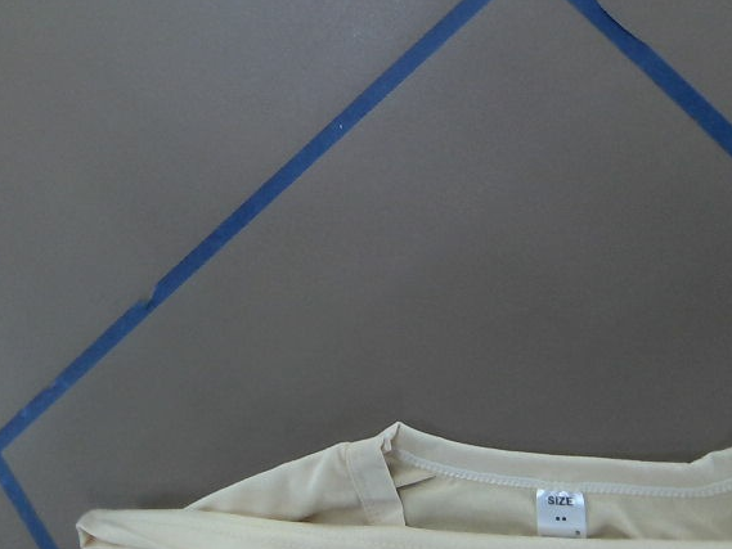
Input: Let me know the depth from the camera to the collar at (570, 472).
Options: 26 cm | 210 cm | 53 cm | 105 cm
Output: 26 cm
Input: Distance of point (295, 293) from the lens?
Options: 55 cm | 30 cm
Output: 30 cm
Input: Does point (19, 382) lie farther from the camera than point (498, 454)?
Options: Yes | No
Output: Yes
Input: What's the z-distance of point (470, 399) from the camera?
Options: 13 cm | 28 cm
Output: 28 cm
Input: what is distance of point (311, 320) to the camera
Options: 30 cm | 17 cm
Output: 30 cm
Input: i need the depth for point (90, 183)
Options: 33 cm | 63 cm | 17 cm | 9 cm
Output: 33 cm
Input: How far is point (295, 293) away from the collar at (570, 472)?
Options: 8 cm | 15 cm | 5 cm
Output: 15 cm
